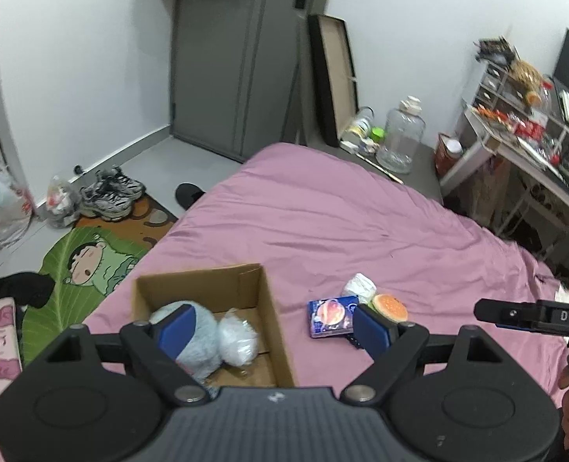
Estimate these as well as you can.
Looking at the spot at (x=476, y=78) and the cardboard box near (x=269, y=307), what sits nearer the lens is the cardboard box near (x=269, y=307).
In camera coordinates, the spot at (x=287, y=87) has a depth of 116.5 centimetres.
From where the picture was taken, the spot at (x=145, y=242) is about 100.2 centimetres away.
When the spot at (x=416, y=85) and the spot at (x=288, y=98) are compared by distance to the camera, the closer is the spot at (x=416, y=85).
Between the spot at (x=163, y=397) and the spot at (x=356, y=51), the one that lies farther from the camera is the spot at (x=356, y=51).
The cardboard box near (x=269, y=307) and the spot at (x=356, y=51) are 105.6 centimetres apart.
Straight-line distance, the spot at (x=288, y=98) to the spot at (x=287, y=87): 4.9 centimetres.
